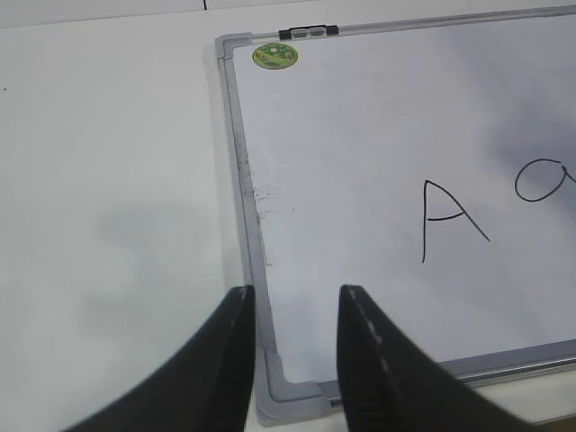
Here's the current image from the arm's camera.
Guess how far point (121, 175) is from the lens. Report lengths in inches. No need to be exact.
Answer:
17
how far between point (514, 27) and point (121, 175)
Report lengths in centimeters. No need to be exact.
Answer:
52
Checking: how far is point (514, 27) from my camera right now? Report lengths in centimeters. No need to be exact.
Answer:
58
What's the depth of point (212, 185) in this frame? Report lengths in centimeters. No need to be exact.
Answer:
41
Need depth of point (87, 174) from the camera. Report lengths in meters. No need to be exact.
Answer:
0.42
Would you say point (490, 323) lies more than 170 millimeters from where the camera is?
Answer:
yes
